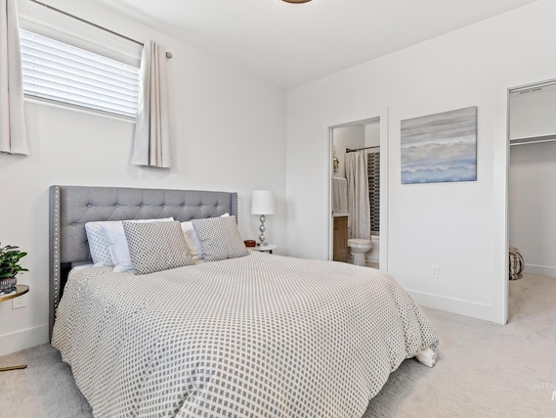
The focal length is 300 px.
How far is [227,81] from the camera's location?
3595 mm

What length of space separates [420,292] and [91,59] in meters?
3.73

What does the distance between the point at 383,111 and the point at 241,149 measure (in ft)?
5.64

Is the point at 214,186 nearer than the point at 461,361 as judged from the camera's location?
No

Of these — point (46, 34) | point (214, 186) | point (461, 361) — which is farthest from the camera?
point (214, 186)

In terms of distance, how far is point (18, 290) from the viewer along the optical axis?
78.5 inches

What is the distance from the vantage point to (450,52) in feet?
9.43

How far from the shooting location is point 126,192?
2654 millimetres

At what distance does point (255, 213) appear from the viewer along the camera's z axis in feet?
12.0

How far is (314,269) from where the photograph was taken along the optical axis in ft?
6.64

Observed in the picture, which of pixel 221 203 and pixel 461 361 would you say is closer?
pixel 461 361

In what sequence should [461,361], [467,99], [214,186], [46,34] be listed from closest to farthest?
[461,361], [46,34], [467,99], [214,186]

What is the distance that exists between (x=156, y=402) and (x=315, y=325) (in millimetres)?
629

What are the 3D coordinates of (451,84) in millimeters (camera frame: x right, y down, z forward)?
(1693, -1205, 2873)

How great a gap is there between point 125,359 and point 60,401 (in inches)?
31.4

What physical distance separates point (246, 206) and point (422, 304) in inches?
89.8

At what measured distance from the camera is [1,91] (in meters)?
2.08

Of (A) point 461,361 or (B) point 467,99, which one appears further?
(B) point 467,99

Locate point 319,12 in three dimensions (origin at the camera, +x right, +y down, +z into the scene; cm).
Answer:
(36, -168, 259)

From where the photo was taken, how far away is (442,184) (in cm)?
294

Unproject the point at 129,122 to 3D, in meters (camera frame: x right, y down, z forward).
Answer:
(-1.33, -0.77, 2.78)

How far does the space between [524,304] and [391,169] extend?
6.39ft

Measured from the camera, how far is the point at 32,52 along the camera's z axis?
228 centimetres
